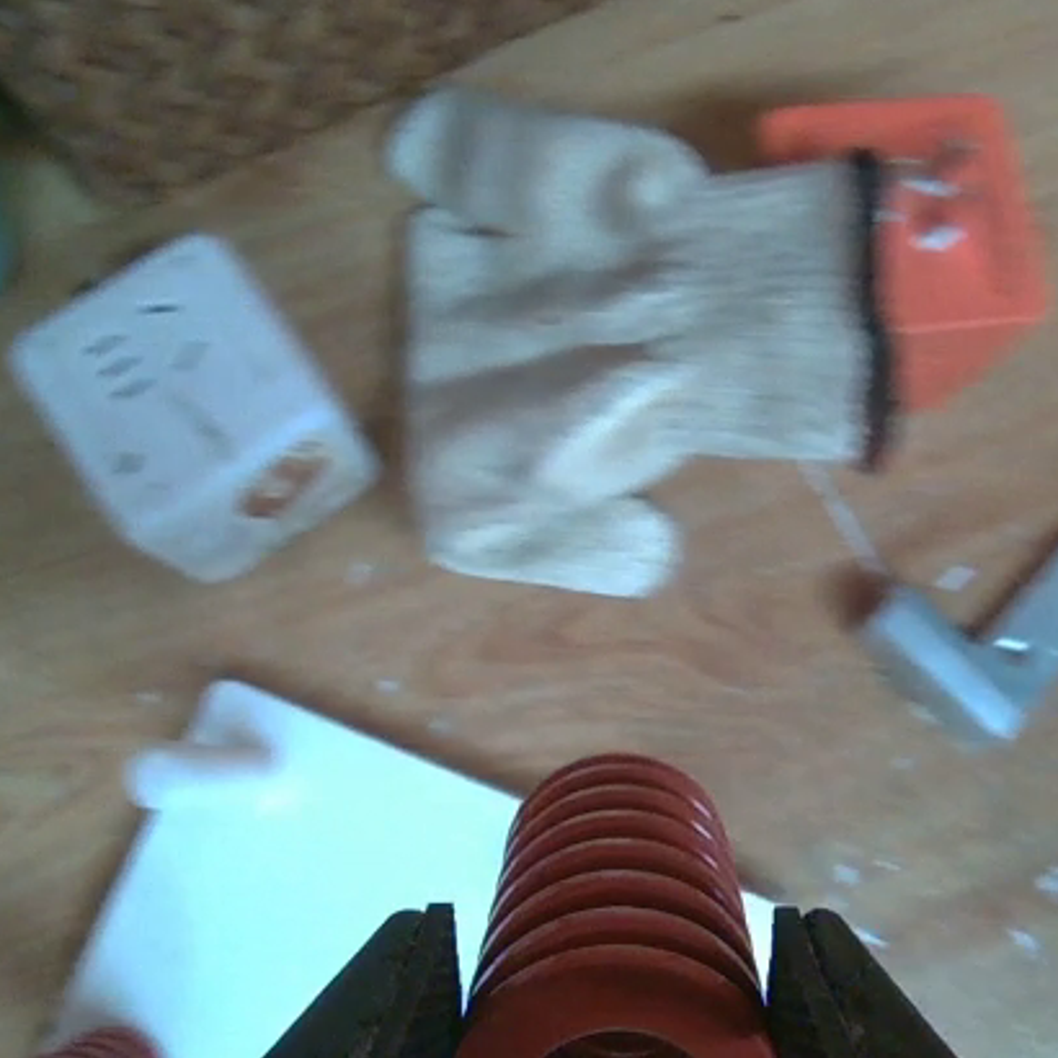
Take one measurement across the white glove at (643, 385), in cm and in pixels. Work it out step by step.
Physical size ~ 11.5 cm
Opposite edges: (634, 128), (651, 592)
Size in the image = sqrt((651 - 634)**2 + (592 - 128)**2) = 464 px
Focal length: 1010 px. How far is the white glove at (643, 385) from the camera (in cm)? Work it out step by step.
Distance = focal length * physical size / size in the image = 1010 * 11.5 / 464 = 25.0 cm
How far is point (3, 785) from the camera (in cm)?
26.4
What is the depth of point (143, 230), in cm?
29.1
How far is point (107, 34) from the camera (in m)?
0.23
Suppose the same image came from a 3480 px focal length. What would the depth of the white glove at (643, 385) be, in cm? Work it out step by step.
Distance = focal length * physical size / size in the image = 3480 * 11.5 / 464 = 86.2 cm
